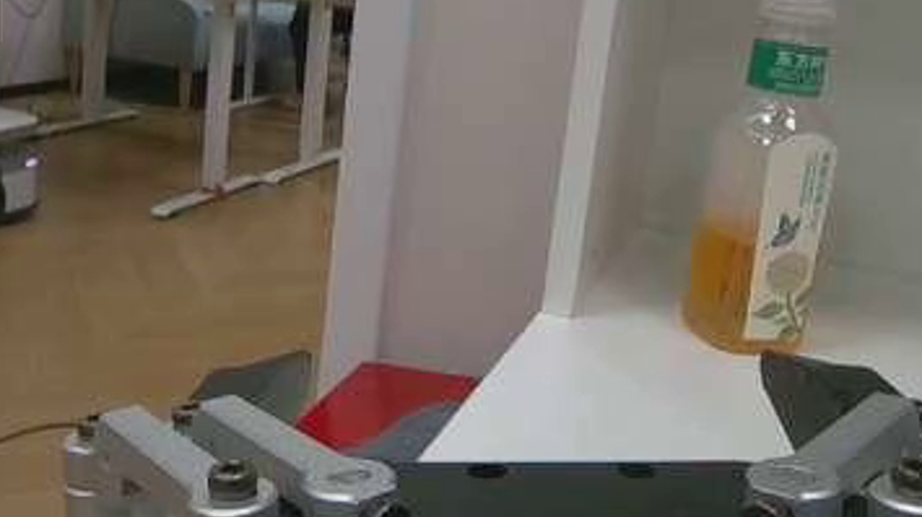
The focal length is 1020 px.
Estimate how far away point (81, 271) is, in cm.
260.7
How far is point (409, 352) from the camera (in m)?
0.91
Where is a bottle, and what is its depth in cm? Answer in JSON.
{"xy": [775, 151], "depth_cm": 54.3}
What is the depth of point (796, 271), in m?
0.56
